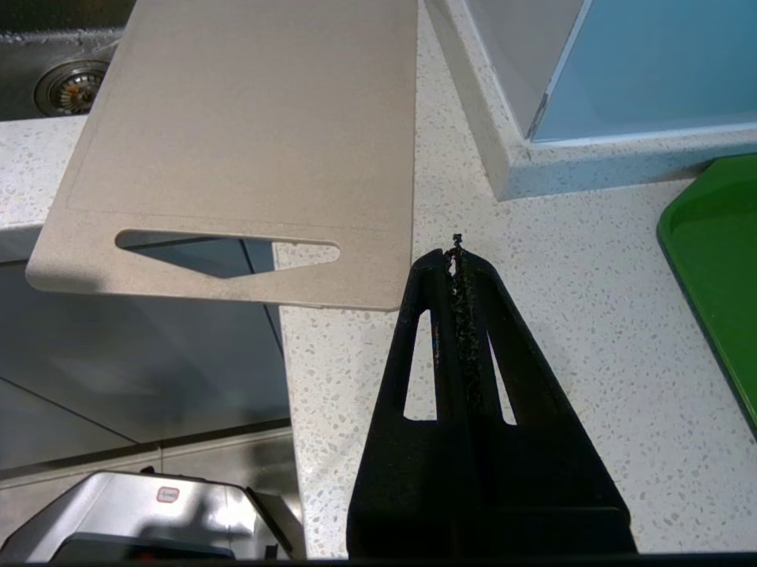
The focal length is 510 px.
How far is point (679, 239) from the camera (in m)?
0.418
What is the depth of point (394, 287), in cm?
36.0
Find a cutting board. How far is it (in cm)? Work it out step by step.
Position in the image: (248, 136)
Opposite edges: (80, 137), (412, 155)
Size in the image = sqrt((412 - 80)**2 + (155 - 137)**2) = 332 px
Physical size ~ 25.6 cm
Distance = focal length * physical size / size in the image = 510 * 25.6 / 332 = 39.3 cm
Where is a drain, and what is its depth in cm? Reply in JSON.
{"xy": [66, 89], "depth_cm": 67.5}
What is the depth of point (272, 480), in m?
1.037
